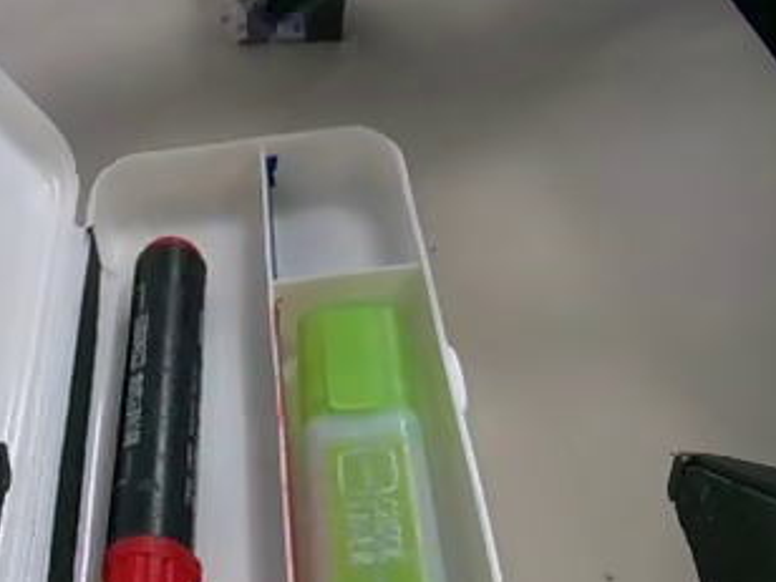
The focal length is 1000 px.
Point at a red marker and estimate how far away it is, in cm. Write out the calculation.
Position in the image: (152, 568)
Edge pixels: (115, 477), (196, 483)
Apparent size = √((196 − 115)² + (483 − 477)²) = 81 px
Physical size ≈ 1.7 cm
Depth = focal length × physical size / apparent size = 1000 × 1.7 / 81 = 21.0 cm
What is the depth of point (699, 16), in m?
0.327
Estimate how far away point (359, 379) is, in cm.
21.2
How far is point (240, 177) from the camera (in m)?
0.275
